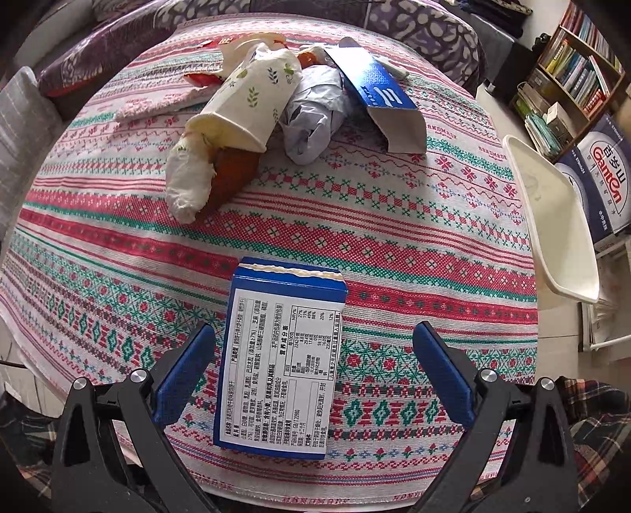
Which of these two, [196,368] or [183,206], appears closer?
[196,368]

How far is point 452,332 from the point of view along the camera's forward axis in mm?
134

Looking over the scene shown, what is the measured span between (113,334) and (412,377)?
193 mm

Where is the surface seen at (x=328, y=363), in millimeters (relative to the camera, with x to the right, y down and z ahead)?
(6, 50, 107)

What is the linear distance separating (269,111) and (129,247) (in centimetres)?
13.0

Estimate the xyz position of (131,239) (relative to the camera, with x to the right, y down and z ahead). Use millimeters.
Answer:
(-130, -13, 136)

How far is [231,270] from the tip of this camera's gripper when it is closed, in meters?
0.058

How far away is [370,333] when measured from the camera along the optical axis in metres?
0.131

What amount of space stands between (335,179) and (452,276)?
10.5cm

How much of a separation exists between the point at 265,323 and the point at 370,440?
9.3 centimetres

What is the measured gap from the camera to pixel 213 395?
11.2 centimetres

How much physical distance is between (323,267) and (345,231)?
0.028m

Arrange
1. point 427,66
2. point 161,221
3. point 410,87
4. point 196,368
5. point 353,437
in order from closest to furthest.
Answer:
point 196,368
point 353,437
point 161,221
point 410,87
point 427,66

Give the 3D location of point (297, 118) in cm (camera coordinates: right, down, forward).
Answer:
(-1.1, -8.4, 13.0)

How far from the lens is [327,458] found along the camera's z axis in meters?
0.104

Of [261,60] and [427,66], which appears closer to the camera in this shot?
[261,60]

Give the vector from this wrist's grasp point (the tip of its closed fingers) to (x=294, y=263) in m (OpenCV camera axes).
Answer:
(-0.012, -0.034, 0.001)

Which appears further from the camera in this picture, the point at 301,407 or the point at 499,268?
the point at 499,268

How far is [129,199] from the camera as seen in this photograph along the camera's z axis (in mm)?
144

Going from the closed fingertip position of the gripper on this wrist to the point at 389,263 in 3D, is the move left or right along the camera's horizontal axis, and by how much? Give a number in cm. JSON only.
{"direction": "right", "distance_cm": 4.5}

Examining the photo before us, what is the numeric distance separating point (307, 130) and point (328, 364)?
0.425 feet

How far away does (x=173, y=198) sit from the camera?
0.378ft

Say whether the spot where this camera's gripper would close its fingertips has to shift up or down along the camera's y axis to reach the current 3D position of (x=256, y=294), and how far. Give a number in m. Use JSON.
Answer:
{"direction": "up", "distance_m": 0.019}

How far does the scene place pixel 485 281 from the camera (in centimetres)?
14.8

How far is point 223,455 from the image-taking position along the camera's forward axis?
0.098m

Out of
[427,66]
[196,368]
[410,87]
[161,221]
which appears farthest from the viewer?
[427,66]

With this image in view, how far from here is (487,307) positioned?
14.1 centimetres
